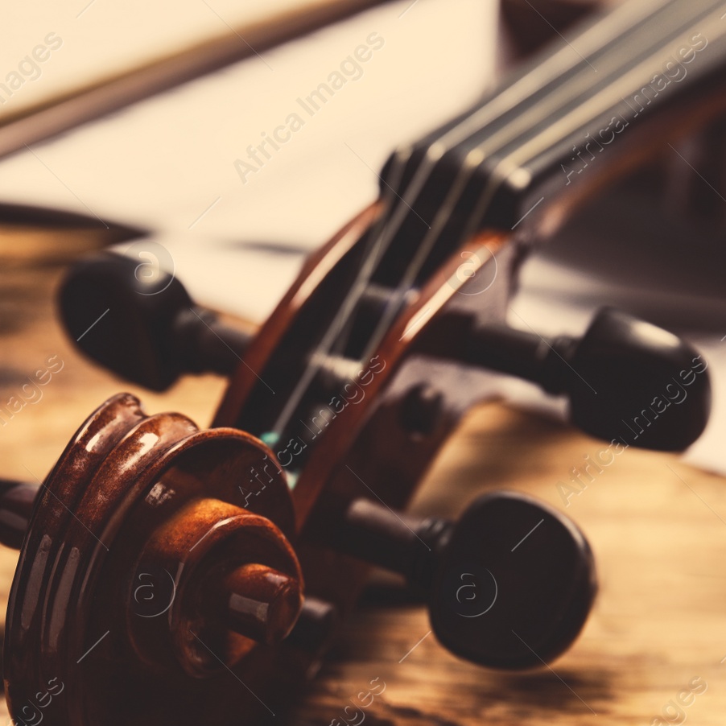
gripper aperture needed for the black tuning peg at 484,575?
Approximately 2.1 cm.

